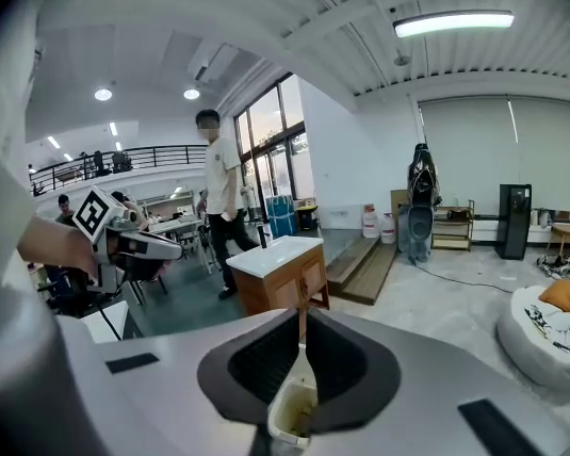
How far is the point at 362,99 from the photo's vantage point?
245.3 cm

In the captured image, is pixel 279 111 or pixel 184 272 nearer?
pixel 184 272

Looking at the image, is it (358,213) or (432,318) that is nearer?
(432,318)

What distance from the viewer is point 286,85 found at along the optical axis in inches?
156.60

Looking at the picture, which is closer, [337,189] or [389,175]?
[389,175]

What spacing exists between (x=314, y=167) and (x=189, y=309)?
3.52 metres

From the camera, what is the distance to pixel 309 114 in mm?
3343

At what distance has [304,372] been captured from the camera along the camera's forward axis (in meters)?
0.56

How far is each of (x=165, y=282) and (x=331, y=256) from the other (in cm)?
244.4

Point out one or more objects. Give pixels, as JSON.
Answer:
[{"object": "bin", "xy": [292, 411]}]

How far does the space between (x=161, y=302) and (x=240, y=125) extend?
6668 mm

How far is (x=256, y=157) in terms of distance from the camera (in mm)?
5514

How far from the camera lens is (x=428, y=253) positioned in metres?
1.82

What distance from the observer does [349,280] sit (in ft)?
5.41

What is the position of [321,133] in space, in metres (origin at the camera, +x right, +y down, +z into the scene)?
(0.768, -2.124, 3.276)

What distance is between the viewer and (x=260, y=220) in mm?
6092

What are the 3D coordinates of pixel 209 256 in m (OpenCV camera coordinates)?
(-1.381, 0.503, 2.821)

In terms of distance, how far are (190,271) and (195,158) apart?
592.6 cm
